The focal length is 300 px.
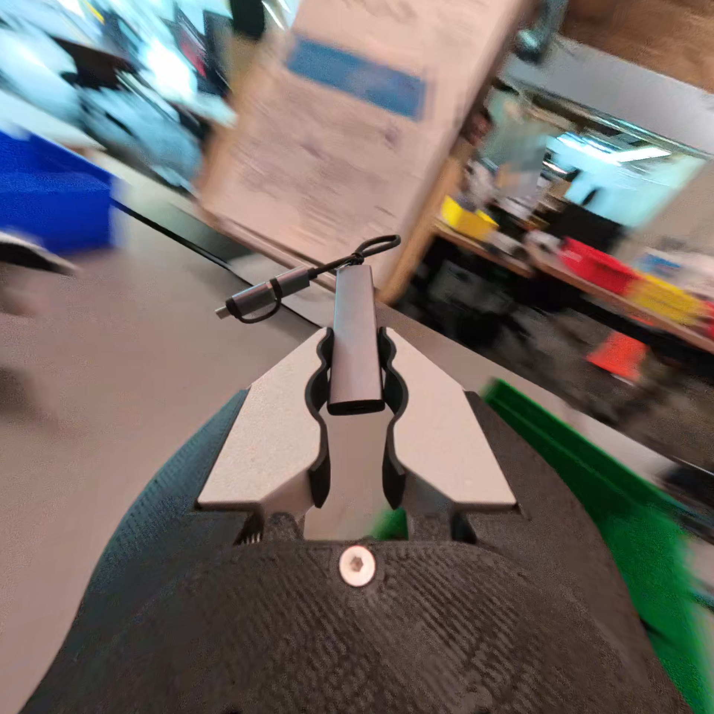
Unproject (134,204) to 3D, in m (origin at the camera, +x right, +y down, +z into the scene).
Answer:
(-0.451, -0.308, 0.606)

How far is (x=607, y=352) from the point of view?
2.711 m

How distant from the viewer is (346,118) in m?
0.407

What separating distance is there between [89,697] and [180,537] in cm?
2.1

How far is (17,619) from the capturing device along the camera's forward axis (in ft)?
0.579

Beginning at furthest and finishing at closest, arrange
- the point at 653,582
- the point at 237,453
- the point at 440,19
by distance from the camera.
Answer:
the point at 440,19 → the point at 653,582 → the point at 237,453

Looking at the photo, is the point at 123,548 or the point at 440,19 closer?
the point at 123,548

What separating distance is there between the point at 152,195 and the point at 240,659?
34.16 inches

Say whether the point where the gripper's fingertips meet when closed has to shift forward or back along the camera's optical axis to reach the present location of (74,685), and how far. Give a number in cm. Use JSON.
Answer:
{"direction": "back", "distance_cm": 11.2}

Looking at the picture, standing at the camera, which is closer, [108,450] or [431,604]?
[431,604]

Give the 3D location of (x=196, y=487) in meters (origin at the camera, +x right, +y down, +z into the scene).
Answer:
(-0.035, 0.028, 0.065)

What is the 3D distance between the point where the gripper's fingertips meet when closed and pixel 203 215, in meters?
0.424

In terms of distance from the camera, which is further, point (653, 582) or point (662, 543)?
point (662, 543)

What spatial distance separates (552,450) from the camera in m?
0.359

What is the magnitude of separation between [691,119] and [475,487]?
26.115ft

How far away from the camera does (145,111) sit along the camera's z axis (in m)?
4.104

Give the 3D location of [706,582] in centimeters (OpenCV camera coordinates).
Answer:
(43.7, 28.3, 37.5)

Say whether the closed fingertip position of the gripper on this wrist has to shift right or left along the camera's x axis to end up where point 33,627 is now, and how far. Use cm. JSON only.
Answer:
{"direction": "left", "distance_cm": 19.1}

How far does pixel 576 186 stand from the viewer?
15.677 ft

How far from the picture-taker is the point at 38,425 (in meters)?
0.255

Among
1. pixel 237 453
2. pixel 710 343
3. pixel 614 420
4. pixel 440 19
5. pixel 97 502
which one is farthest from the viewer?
pixel 614 420

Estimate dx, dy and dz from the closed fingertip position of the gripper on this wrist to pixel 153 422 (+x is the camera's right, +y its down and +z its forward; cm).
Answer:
(-19.8, 7.8, 13.8)

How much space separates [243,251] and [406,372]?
60.8 cm

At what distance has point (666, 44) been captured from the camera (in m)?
4.266

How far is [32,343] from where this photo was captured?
309 millimetres

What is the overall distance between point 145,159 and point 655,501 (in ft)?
13.486

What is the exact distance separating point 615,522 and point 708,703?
176 mm
